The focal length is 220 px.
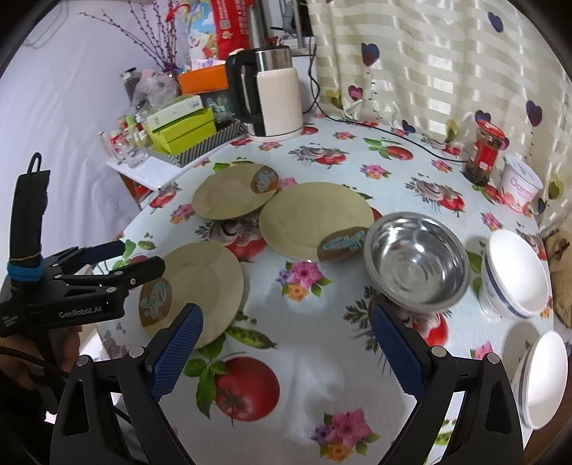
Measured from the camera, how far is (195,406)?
16.1cm

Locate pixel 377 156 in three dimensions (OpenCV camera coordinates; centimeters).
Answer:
(18.9, -17.7, 39.8)

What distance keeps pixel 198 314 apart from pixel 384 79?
22.67 inches

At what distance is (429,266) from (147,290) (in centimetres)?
35.8

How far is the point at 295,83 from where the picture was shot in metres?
0.404

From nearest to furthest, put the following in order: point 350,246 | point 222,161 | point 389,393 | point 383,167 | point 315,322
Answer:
point 389,393, point 315,322, point 350,246, point 383,167, point 222,161

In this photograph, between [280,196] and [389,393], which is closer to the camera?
[389,393]

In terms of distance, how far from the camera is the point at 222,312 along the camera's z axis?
0.219m

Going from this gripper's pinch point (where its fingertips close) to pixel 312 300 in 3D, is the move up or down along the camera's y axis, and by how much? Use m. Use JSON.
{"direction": "down", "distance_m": 0.024}

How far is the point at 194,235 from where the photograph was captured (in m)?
0.314

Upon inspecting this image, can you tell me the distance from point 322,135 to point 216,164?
0.259 metres

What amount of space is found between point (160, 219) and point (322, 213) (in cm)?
28.4

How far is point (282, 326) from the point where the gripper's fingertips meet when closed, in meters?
0.095

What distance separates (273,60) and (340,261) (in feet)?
1.457

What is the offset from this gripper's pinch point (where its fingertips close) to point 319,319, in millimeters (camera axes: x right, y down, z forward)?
(34, 40, 82)

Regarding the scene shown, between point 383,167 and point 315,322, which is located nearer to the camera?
point 315,322

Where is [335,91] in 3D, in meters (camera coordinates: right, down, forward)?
(0.131, -0.402, 0.469)

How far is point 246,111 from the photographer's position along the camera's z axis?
391 mm

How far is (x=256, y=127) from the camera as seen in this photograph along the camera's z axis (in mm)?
464

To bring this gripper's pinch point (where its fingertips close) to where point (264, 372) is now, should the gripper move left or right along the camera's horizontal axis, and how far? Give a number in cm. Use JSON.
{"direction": "left", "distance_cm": 2.1}

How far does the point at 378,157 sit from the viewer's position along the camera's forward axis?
39.5 cm

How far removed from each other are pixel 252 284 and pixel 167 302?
11.3cm

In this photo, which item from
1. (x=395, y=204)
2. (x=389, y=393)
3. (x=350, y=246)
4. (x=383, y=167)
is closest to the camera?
(x=389, y=393)

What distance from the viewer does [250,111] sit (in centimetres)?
43.1

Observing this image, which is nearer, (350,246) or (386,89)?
(350,246)

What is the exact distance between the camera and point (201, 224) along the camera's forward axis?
0.327 m

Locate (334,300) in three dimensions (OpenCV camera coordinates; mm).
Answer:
(52, 60, 222)
